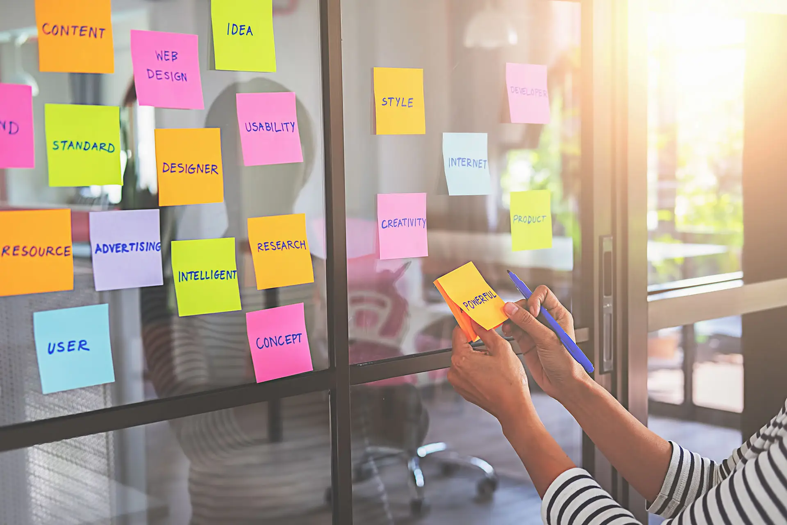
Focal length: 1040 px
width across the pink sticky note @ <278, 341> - 7.3 cm
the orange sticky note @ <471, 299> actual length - 7.4 cm
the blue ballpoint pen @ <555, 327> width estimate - 0.9 cm
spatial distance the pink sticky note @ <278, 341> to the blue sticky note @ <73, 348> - 21.6 cm
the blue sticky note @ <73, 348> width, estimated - 7.9 cm
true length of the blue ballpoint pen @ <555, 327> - 13.3 cm
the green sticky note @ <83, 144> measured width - 7.9 cm
